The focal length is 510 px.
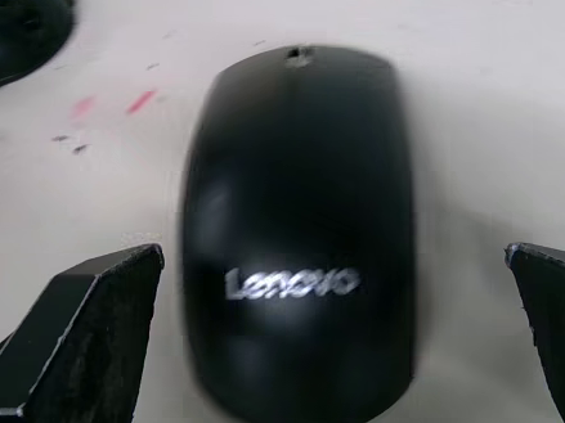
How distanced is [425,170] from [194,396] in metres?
0.082

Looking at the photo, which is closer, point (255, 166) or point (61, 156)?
point (255, 166)

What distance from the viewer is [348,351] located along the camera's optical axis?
98 millimetres

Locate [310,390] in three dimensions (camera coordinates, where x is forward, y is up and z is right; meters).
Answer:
(0.098, -0.035, 0.006)

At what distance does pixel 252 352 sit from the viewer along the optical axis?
10.0 centimetres

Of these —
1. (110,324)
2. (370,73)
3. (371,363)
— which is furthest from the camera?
(370,73)

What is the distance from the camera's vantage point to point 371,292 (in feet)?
0.331

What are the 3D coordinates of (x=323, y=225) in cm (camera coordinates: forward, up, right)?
(10.5, -0.3, 0.9)

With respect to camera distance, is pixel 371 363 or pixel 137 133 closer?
pixel 371 363

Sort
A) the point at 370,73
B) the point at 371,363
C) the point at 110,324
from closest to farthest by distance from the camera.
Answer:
the point at 110,324 < the point at 371,363 < the point at 370,73

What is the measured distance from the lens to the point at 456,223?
0.125 m

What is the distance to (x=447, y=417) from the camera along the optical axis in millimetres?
100

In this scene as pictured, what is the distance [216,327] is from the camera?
0.340 feet

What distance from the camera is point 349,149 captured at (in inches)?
4.60

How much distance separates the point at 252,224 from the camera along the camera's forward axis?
0.107 m

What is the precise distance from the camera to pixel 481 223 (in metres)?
0.124

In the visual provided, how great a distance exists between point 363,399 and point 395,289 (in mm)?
23

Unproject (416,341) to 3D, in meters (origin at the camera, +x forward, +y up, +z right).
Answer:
(0.112, -0.029, 0.030)

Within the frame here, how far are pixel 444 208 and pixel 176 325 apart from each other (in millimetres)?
73

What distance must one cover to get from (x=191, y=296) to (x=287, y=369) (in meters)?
0.027

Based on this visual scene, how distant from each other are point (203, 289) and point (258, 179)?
2.7 centimetres

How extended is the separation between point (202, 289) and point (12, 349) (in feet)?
0.164
